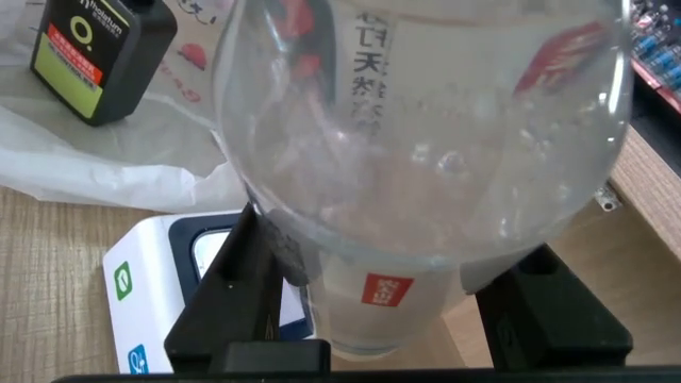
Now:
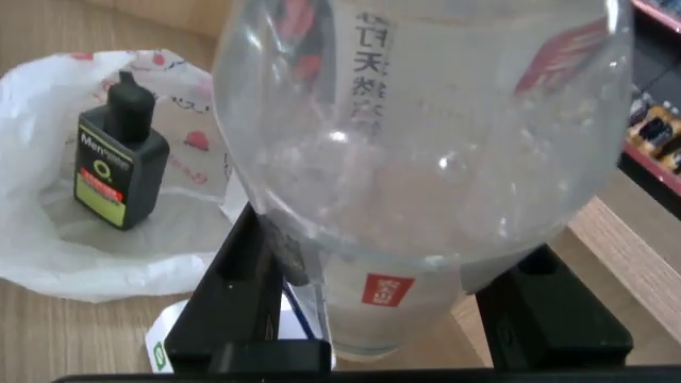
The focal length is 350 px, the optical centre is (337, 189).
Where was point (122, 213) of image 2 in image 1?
[96, 100]
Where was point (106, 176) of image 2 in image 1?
[86, 41]
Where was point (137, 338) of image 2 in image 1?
[92, 256]
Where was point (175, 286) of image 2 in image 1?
[153, 201]
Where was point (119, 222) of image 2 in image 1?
[88, 113]
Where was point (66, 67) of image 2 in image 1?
out of view
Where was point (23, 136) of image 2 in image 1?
out of view
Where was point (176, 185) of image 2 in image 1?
[163, 94]
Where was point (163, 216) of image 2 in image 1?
[144, 123]
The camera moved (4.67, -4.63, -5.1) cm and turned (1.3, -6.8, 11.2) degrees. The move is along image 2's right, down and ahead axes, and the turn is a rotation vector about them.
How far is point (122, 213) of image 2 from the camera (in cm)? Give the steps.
Same point in image 1: (96, 100)
Lens distortion: small
Corrected for the turn = (96, 100) rotated by (-1.3, 6.8, -11.2) degrees = (143, 155)
Parallax in y = 155 − 213 = -58 px
Pixels from centre = 155 − 189 = -34 px
Depth = (focal length × move down − pixels from centre × move ahead) ÷ parallax = (350 × (-4.63) − (-34) × (-5.1)) ÷ (-58) = (-1620.5 − 173.4) ÷ (-58) = -1793.9 ÷ (-58) = 30.9 cm
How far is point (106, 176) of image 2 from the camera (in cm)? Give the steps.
Same point in image 1: (86, 41)
Lens distortion: small
Corrected for the turn = (86, 41) rotated by (-1.3, 6.8, -11.2) degrees = (125, 104)
Parallax in y = 104 − 176 = -72 px
Pixels from centre = 104 − 189 = -85 px
Depth = (focal length × move down − pixels from centre × move ahead) ÷ parallax = (350 × (-4.63) − (-85) × (-5.1)) ÷ (-72) = (-1620.5 − 433.5) ÷ (-72) = -2054 ÷ (-72) = 28.5 cm
